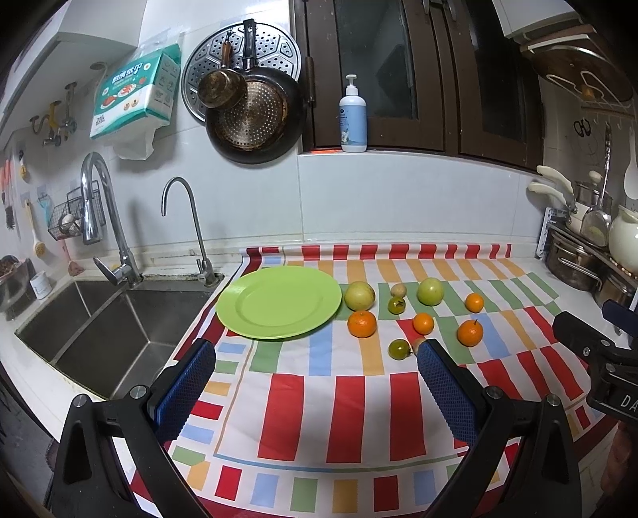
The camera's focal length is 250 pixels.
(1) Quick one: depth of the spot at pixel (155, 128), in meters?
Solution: 0.413m
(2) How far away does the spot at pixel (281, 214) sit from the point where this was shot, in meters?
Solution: 0.569m
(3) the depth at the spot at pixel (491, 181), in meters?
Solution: 0.481m
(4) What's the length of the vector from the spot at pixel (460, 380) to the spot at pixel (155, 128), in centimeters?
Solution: 66.8cm
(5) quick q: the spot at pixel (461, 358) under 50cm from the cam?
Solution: yes
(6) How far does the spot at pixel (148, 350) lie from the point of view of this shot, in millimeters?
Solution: 599mm
